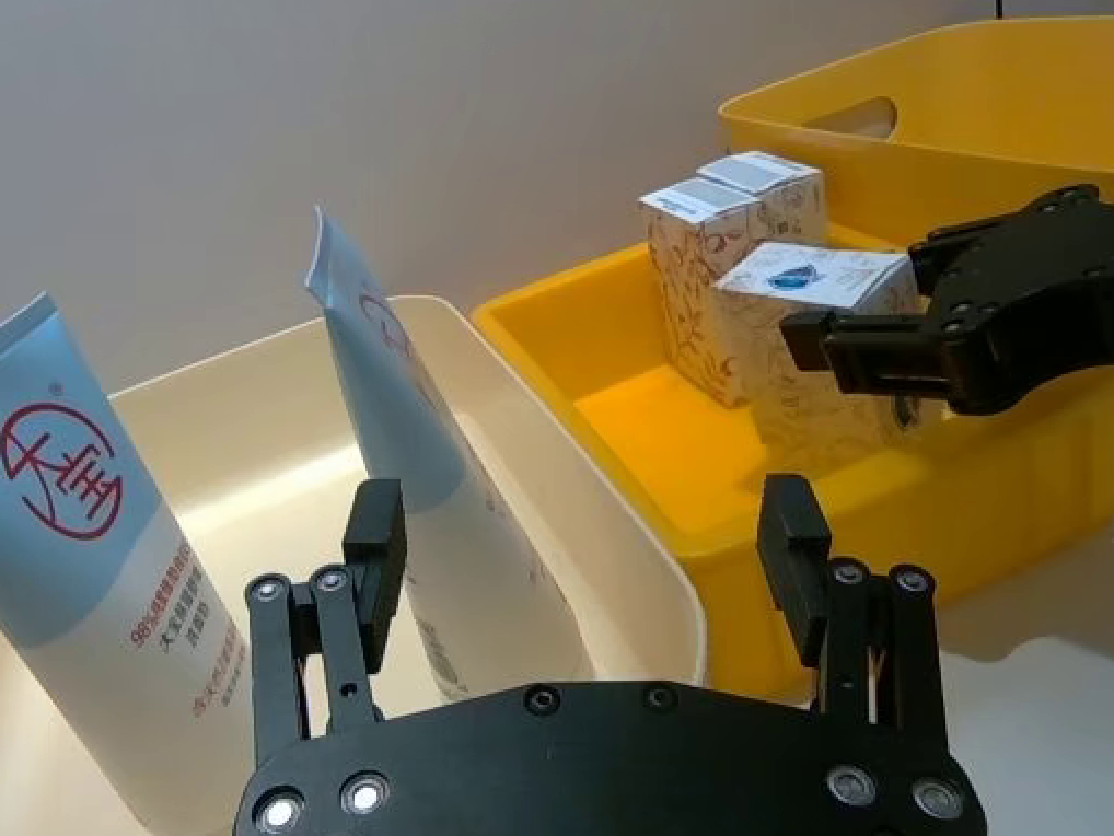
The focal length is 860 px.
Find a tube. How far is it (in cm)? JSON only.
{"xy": [9, 454], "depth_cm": 20.7}
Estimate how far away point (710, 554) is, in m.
0.23
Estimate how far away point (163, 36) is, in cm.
40.1
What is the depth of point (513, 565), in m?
0.24
